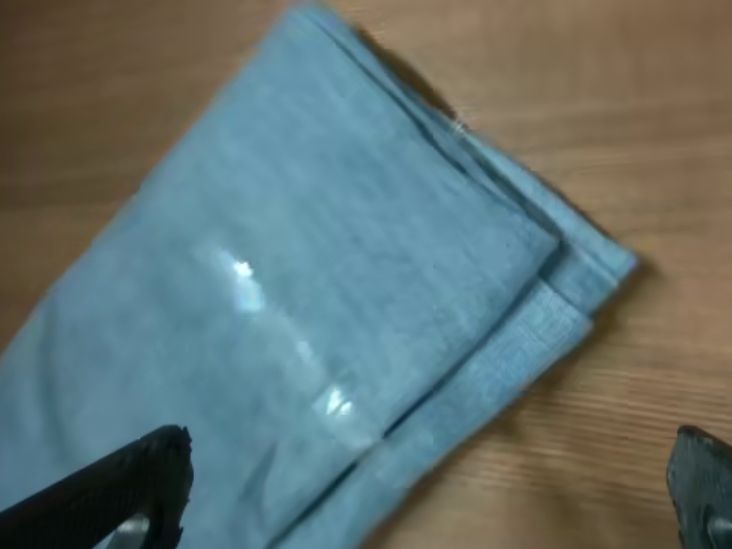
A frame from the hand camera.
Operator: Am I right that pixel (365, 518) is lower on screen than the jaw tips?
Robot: Yes
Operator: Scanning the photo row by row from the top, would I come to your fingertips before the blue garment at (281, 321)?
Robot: No
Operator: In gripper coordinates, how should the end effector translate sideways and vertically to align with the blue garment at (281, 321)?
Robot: Left 0.058 meters, down 0.028 meters
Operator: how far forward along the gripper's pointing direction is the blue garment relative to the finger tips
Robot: Approx. 0.093 meters
